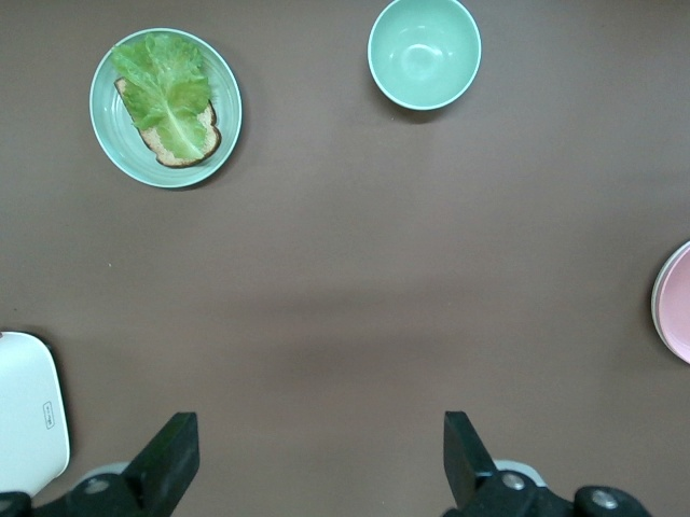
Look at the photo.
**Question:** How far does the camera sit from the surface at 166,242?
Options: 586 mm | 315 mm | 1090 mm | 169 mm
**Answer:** 586 mm

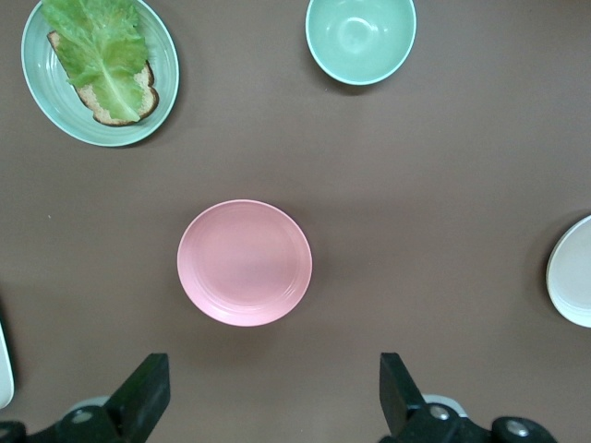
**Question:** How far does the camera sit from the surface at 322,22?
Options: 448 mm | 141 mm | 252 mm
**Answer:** 448 mm

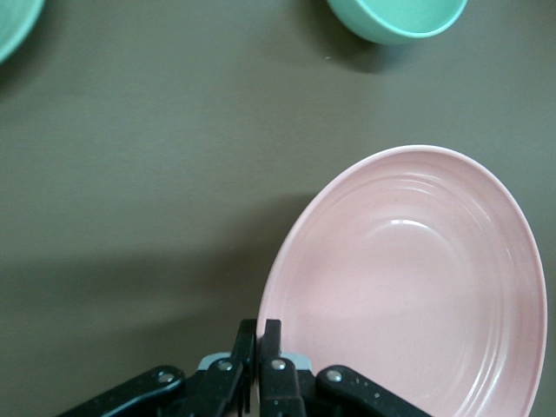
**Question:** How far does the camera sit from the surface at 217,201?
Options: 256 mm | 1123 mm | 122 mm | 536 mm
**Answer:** 256 mm

